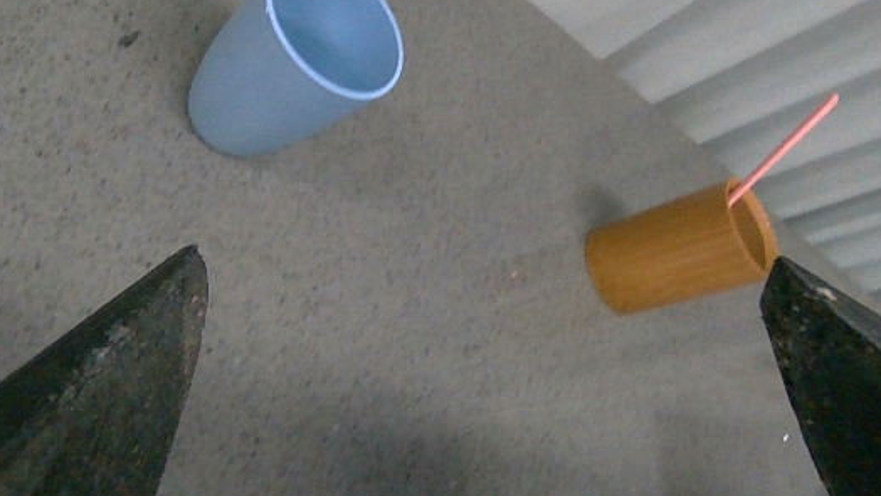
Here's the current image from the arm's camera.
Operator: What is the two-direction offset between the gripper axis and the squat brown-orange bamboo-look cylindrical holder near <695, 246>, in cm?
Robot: Right 19.8 cm, down 24.2 cm.
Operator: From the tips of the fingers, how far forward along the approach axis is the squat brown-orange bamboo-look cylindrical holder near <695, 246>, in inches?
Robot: About 12.6 in.
